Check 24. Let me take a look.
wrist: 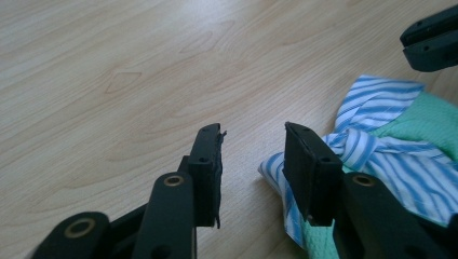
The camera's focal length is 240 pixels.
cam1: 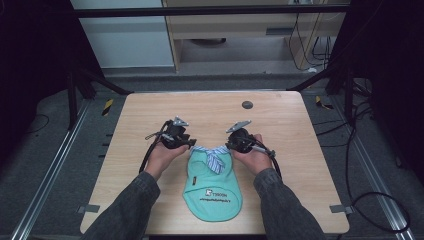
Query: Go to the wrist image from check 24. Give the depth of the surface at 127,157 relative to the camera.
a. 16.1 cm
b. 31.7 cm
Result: a
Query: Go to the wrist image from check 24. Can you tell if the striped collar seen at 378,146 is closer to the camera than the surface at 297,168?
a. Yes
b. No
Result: b
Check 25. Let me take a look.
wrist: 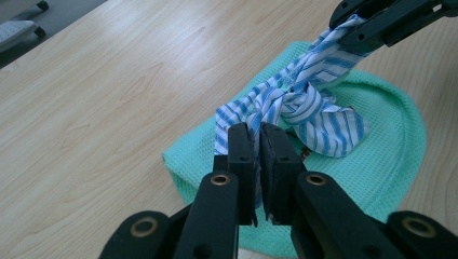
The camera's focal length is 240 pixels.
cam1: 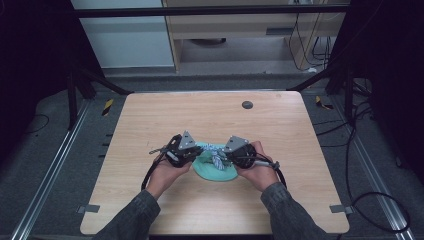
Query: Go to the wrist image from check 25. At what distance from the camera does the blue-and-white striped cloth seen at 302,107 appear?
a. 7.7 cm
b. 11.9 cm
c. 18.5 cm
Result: b
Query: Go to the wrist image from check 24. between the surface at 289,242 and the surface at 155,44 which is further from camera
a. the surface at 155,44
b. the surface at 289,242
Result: a
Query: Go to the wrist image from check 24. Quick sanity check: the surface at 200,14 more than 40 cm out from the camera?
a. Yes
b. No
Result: b
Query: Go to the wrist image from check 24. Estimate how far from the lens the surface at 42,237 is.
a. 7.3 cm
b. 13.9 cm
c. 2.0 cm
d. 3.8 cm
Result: b
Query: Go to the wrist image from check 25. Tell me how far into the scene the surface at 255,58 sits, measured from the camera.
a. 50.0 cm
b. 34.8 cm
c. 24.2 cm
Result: c
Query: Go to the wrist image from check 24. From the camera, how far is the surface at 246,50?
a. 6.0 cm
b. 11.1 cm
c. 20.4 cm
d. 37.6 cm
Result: c
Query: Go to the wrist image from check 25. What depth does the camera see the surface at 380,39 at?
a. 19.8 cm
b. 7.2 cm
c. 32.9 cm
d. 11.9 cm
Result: d
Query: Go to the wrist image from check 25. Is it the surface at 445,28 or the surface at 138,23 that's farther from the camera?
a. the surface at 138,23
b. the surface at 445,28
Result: a
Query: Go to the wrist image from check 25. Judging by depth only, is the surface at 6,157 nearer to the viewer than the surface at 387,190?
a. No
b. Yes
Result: a
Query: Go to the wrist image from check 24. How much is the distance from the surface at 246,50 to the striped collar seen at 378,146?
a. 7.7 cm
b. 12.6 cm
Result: b
